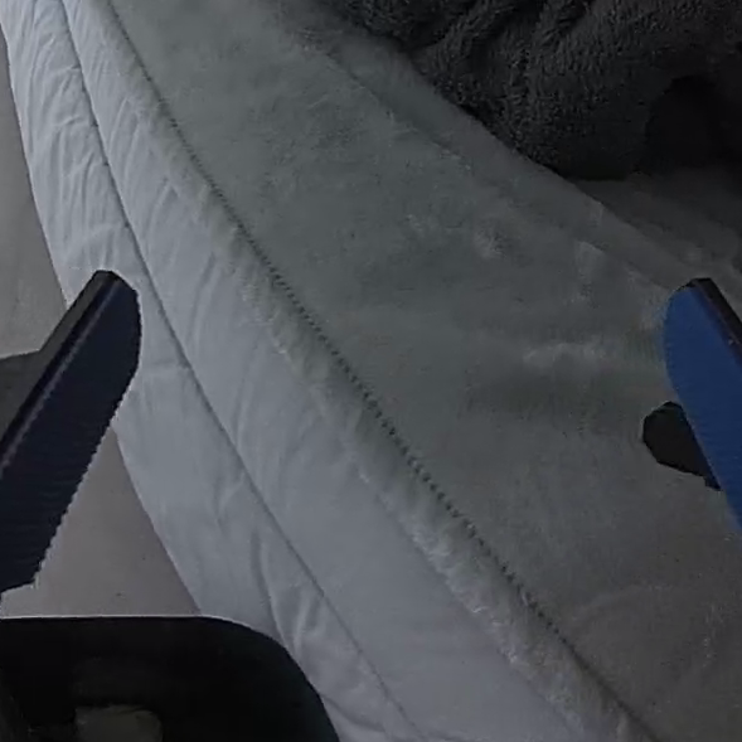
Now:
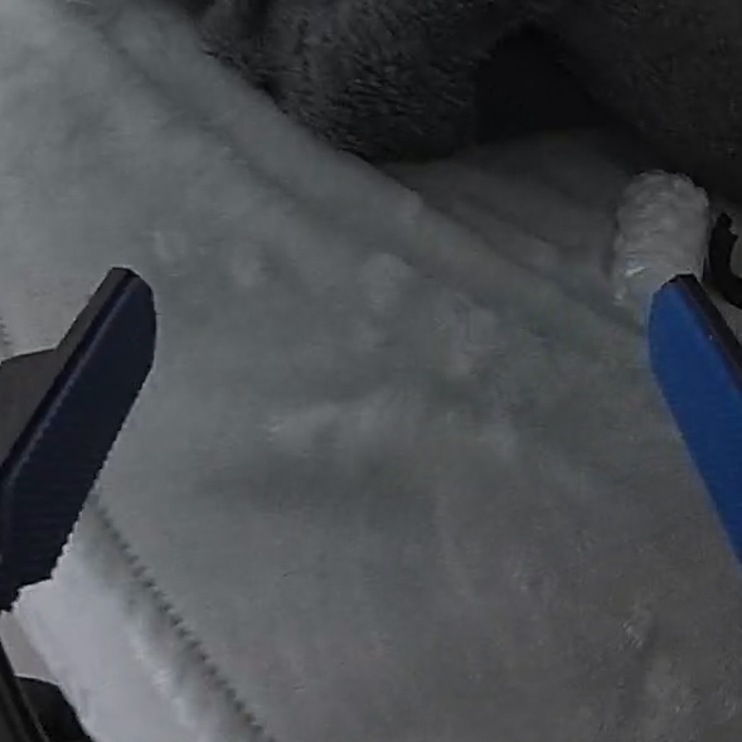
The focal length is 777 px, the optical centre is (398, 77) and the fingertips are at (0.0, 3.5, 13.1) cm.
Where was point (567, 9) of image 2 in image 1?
[725, 63]
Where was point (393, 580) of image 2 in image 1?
[614, 472]
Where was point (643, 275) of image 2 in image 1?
out of view
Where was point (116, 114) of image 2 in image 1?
[362, 123]
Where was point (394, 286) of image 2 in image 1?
[594, 264]
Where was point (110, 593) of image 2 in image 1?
[393, 488]
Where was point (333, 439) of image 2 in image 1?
[566, 365]
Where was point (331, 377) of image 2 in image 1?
[557, 324]
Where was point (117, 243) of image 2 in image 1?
[381, 223]
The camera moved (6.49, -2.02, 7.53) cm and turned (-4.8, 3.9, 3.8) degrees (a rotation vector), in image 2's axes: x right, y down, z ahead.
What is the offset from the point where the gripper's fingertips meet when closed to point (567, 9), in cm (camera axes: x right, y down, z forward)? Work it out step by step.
Match in image 1: (725, 63)
Lens distortion: too large to triangulate
Depth by eye: about 26.9 cm
Right of the camera: about 6.0 cm
Down from the camera: about -2.4 cm
From the fingertips = (right, down, depth) - fingertips = (6.0, -2.4, 26.9) - (0.0, 3.5, 13.1) = (6.0, -5.9, 13.8) cm
Would the fingertips close on that exact spot? no
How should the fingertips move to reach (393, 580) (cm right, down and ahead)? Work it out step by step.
Match in image 1: (614, 472)
Lens distortion: too large to triangulate
Depth by eye: about 16.6 cm
Right of the camera: about -0.1 cm
Down from the camera: about 12.7 cm
From the fingertips = (right, down, depth) - fingertips = (-0.1, 12.7, 16.6) - (0.0, 3.5, 13.1) = (-0.1, 9.2, 3.5) cm
Would the fingertips close on that exact spot? no
